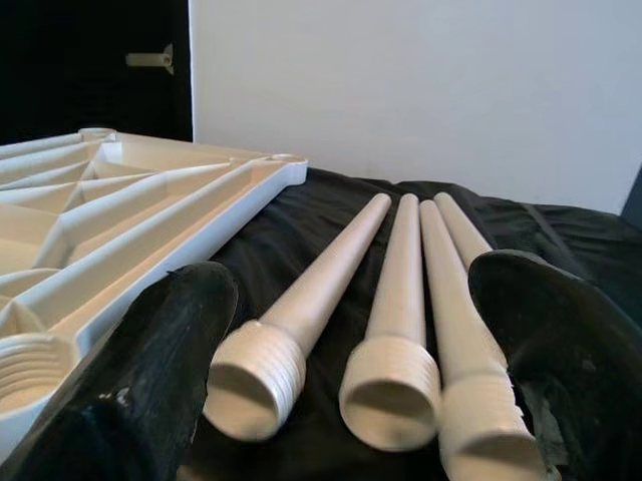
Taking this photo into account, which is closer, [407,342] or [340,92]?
[407,342]

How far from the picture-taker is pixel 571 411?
0.065 metres

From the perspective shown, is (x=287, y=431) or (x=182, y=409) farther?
(x=287, y=431)

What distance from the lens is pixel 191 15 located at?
29.84 inches

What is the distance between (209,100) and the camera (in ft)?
2.618

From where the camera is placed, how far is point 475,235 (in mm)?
391

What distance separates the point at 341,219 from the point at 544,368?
41.8 centimetres

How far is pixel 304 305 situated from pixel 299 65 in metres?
0.627

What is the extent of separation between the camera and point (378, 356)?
0.192 meters

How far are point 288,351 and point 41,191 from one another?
32.6cm

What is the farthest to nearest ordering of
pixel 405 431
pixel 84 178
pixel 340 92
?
pixel 340 92 → pixel 84 178 → pixel 405 431

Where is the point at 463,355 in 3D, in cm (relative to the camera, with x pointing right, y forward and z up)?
(6.6, 18.3, -5.5)

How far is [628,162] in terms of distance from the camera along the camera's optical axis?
703 mm

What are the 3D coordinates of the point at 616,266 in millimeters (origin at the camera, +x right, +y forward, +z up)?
(341, 461, -37)

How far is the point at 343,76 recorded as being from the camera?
2.436 feet

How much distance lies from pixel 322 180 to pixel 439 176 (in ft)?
0.763

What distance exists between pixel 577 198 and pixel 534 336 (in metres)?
0.785

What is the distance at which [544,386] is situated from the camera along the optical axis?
0.072 m

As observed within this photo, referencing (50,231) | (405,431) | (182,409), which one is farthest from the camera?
(50,231)

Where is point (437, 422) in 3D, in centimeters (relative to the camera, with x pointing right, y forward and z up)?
(5.2, 17.6, -8.3)

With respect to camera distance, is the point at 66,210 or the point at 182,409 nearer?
the point at 182,409

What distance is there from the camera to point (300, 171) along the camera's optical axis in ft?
2.121
